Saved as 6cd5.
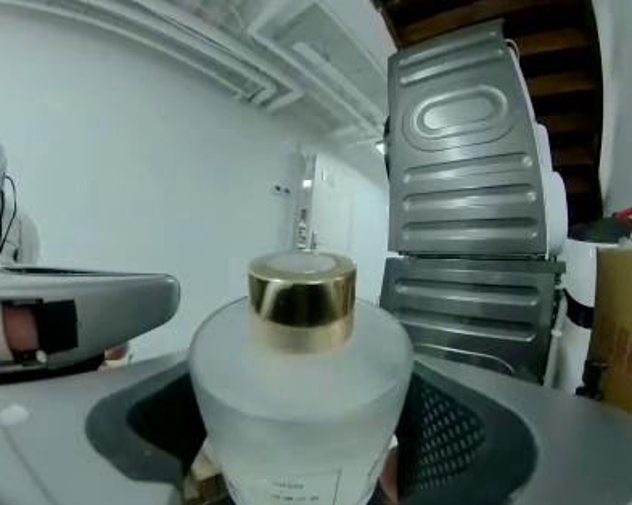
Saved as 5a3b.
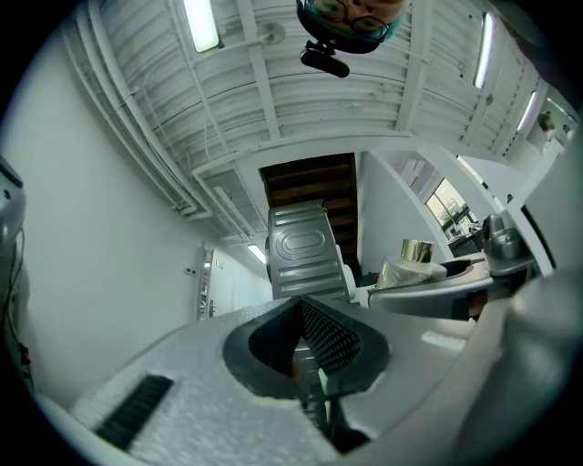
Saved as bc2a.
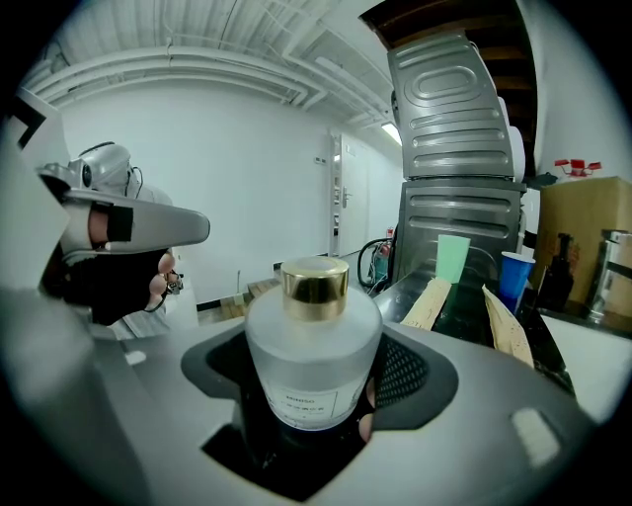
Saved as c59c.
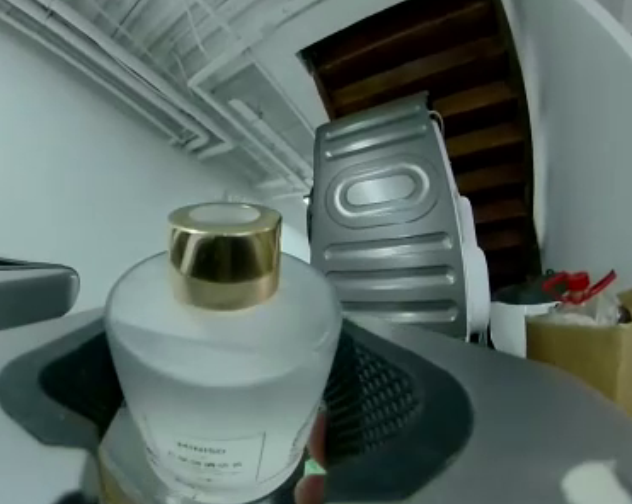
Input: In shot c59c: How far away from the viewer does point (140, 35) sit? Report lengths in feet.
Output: 3.7 feet.
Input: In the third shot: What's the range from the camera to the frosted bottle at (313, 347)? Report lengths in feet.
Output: 0.2 feet.
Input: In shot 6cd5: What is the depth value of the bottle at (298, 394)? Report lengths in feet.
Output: 0.2 feet.
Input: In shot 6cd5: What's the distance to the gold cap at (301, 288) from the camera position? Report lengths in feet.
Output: 0.2 feet.
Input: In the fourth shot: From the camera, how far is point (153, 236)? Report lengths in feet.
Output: 5.8 feet.
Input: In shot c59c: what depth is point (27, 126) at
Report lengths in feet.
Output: 2.7 feet.
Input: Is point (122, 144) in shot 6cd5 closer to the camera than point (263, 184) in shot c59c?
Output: Yep.
